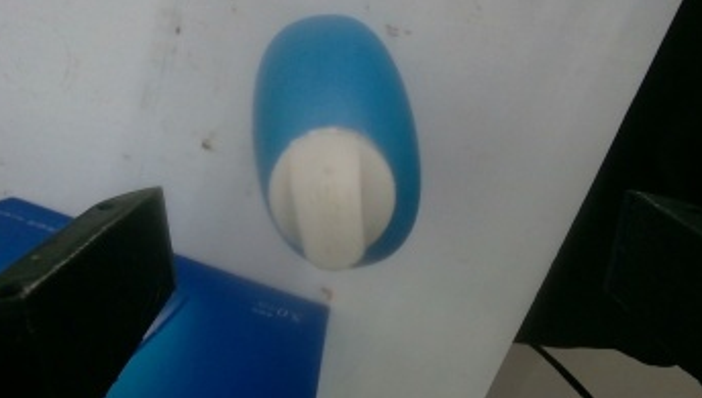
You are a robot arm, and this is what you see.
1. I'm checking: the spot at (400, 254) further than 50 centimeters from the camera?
no
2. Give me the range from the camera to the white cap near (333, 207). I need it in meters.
0.120
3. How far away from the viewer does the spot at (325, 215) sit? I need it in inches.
4.7
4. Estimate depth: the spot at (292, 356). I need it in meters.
0.270
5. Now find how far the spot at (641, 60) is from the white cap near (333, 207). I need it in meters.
0.264
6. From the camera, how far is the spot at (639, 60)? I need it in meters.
0.280
